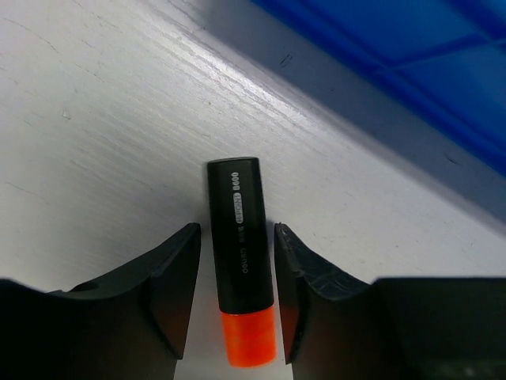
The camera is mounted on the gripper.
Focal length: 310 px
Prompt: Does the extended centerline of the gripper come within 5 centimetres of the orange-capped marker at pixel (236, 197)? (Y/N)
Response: Y

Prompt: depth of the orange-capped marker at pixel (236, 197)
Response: 13.7 centimetres

